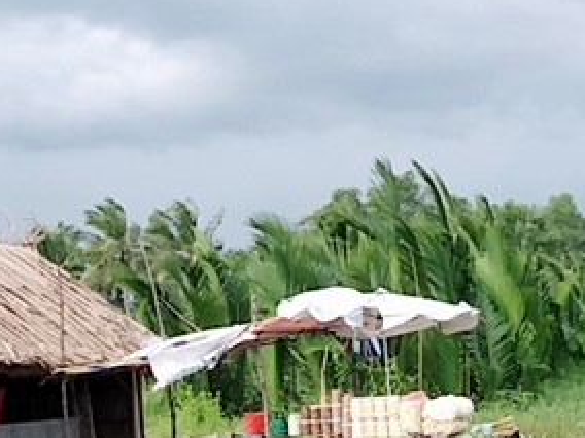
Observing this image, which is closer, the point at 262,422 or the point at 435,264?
the point at 262,422

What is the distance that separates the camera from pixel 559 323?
83.7ft

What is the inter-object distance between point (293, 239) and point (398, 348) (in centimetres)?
265

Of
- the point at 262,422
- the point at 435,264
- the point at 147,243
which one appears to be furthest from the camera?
the point at 147,243

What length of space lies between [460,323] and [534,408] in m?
7.63

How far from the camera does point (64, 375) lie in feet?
43.7

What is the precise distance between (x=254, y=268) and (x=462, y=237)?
3.73 meters

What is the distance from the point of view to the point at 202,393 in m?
22.9

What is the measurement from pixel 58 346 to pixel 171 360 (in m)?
2.22

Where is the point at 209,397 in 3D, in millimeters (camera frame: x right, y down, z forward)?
(-1497, 3212, 22741)

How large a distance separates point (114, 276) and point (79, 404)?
20.4 ft

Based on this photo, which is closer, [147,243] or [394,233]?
[394,233]

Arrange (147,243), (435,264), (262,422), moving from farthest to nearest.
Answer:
(147,243) > (435,264) > (262,422)

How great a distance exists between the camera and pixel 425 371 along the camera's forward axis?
21852 millimetres

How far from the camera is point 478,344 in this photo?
21.8 m

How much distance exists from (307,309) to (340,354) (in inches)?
370

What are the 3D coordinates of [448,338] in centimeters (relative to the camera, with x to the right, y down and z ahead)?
(262, 201, 2143)

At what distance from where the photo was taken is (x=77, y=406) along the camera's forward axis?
15.2m

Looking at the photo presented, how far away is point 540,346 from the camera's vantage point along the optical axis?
23.1 m

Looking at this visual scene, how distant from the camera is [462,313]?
42.6 ft

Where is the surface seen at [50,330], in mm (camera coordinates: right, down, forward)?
(-2693, 1239, 14174)

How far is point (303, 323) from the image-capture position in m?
12.7
